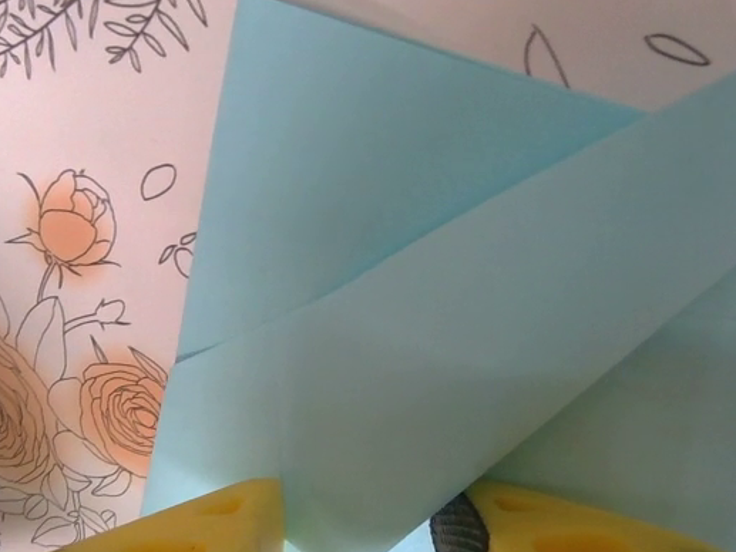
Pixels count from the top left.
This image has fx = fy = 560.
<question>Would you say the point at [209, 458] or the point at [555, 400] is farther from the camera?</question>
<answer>point at [209, 458]</answer>
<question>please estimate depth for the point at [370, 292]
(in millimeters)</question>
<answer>79</answer>
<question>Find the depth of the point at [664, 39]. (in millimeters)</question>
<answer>63</answer>
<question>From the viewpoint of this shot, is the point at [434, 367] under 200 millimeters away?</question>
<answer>Yep</answer>
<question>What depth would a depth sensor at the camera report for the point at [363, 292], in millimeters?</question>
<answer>80</answer>
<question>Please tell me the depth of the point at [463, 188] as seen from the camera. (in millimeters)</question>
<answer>74</answer>
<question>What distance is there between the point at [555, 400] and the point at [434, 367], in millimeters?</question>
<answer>17</answer>
